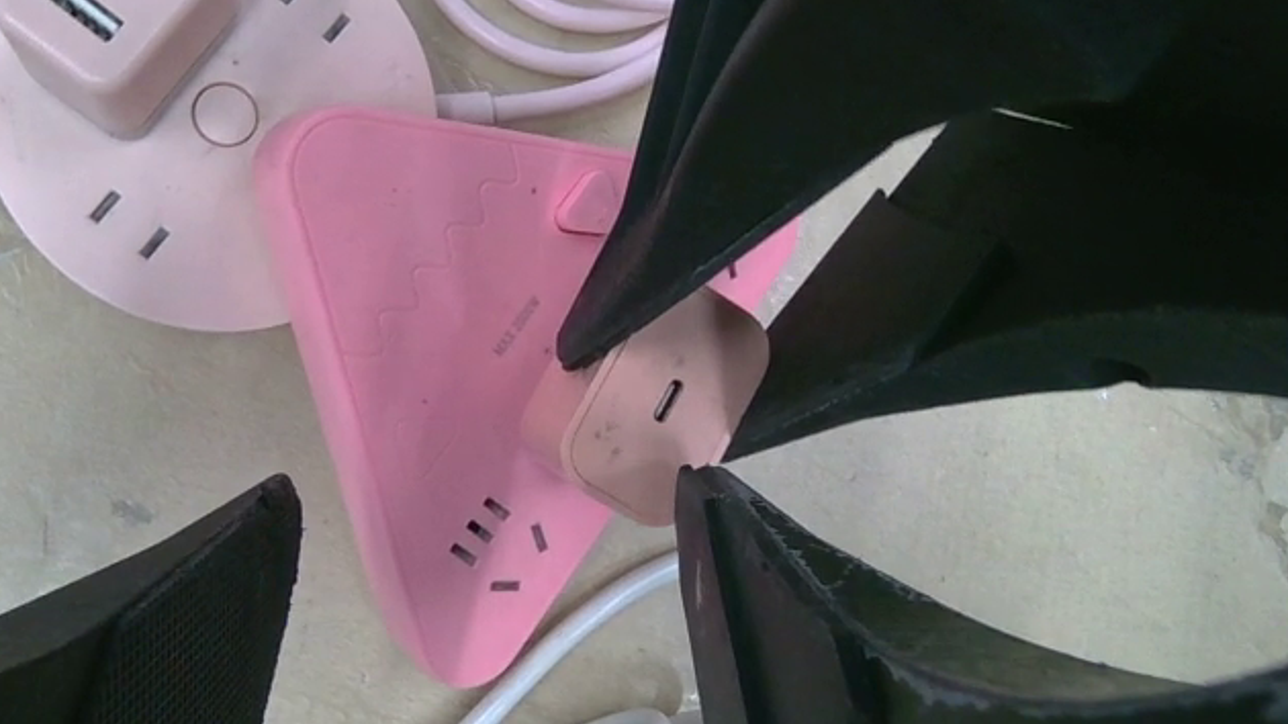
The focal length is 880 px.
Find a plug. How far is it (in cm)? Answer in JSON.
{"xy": [632, 418], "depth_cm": 15.3}
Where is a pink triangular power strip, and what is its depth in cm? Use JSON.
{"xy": [434, 217], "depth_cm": 18.8}
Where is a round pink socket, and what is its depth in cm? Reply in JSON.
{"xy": [97, 176], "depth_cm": 20.2}
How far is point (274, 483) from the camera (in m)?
0.139
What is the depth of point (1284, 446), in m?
0.289
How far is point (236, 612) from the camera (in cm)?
11.1
